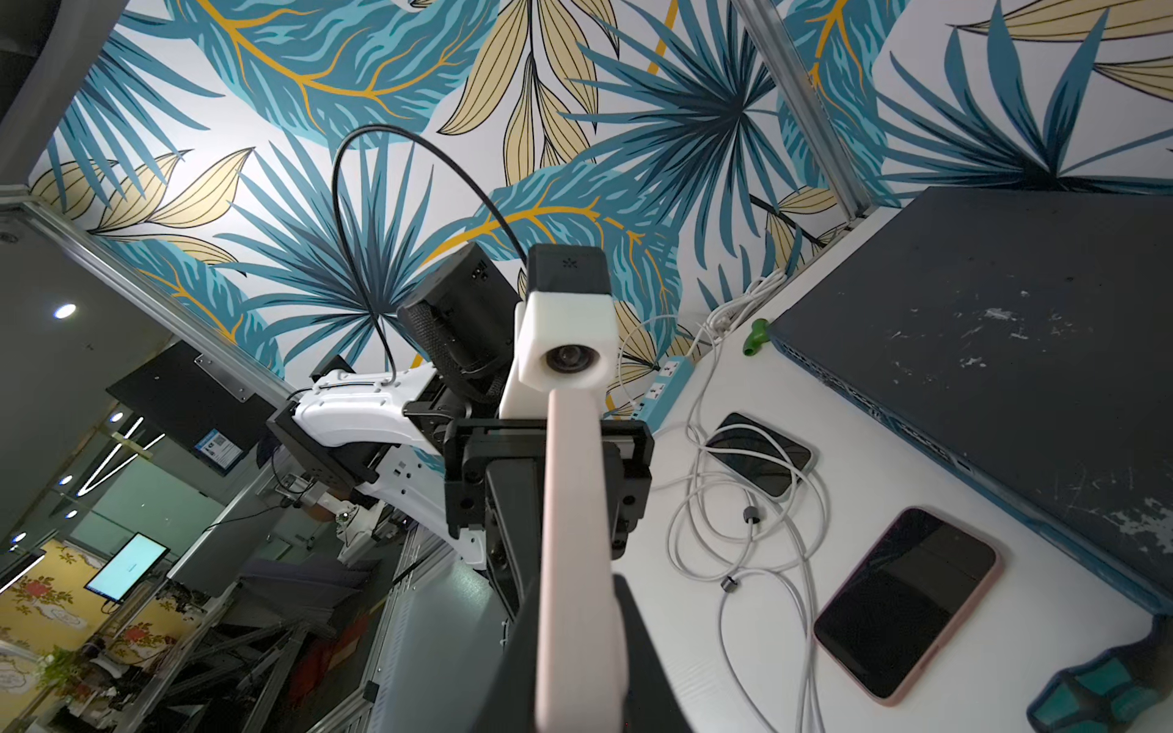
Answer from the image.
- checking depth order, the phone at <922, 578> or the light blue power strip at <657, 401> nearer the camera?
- the phone
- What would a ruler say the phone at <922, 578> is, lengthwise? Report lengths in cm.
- about 14.8 cm
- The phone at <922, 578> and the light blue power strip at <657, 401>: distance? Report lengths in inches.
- about 17.0 in
